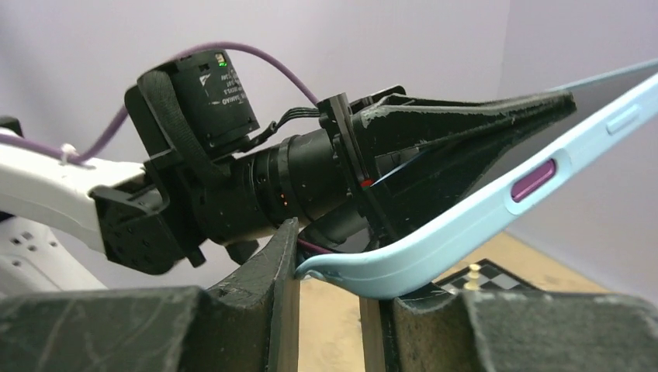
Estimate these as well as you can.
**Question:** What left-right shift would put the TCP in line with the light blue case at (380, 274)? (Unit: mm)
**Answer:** Right: 12 millimeters.

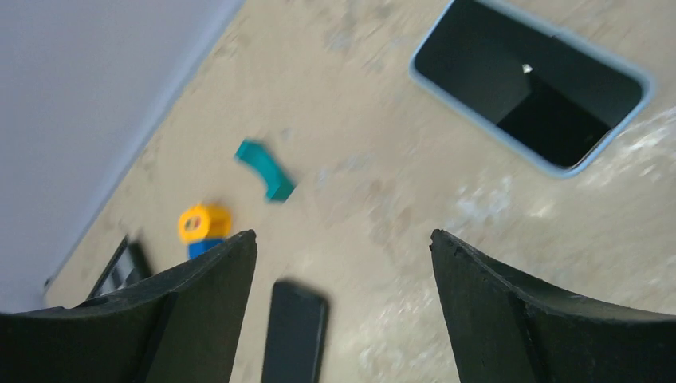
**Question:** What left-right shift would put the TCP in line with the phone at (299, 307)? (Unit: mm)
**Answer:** Left: 43 millimeters.

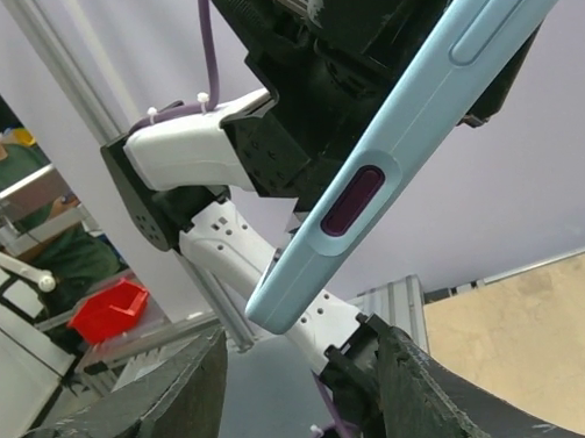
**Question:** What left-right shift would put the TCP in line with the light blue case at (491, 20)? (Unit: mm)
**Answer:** Right: 29 millimeters.

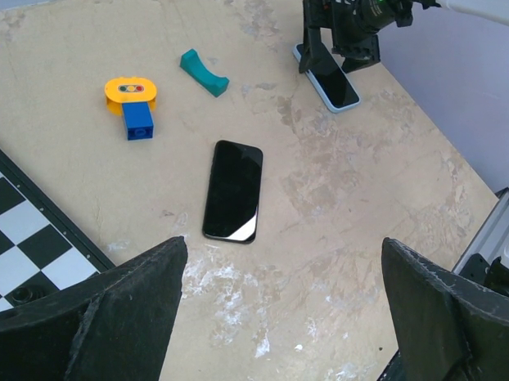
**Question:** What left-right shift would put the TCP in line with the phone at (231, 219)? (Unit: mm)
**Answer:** Left: 87 millimeters.

